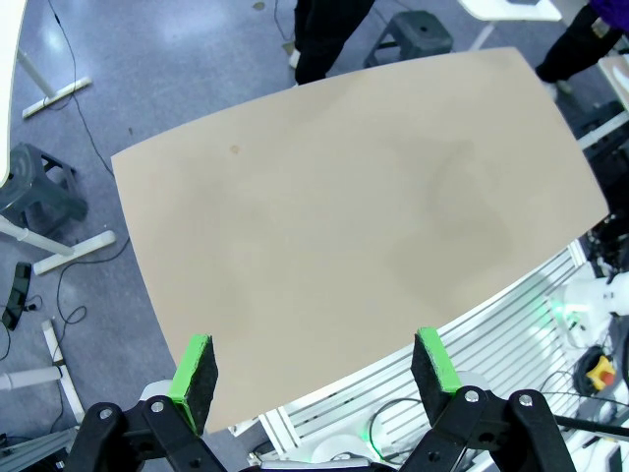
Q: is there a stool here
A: yes
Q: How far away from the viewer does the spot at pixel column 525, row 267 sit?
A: 72.4 centimeters
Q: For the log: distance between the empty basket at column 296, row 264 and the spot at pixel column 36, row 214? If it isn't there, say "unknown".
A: unknown
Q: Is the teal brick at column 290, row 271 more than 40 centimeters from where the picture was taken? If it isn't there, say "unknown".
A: unknown
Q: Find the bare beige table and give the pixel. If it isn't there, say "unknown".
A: column 344, row 206
